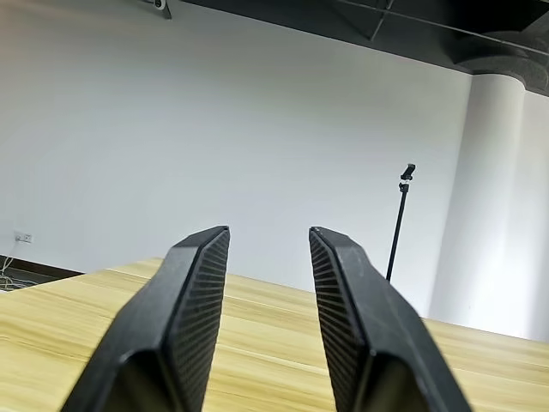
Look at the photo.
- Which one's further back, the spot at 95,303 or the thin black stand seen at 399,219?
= thin black stand seen at 399,219
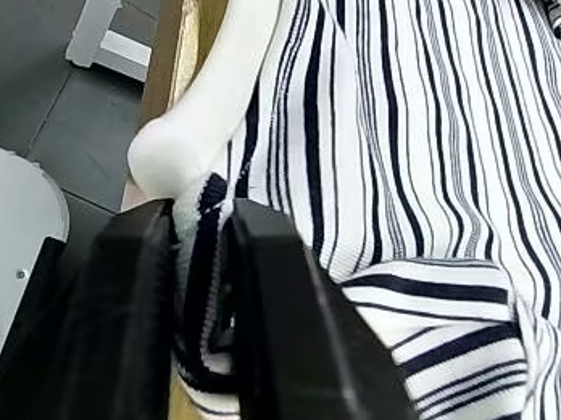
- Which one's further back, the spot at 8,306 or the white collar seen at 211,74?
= spot at 8,306
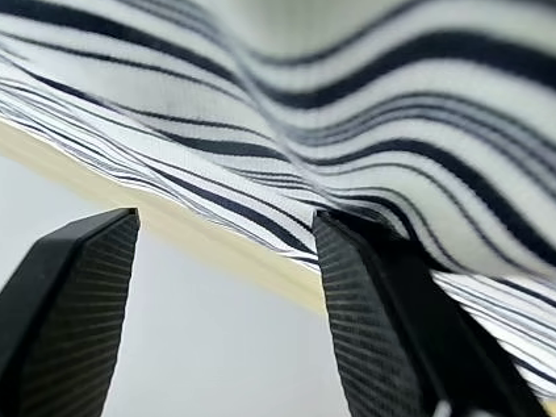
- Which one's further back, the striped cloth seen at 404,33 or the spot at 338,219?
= spot at 338,219
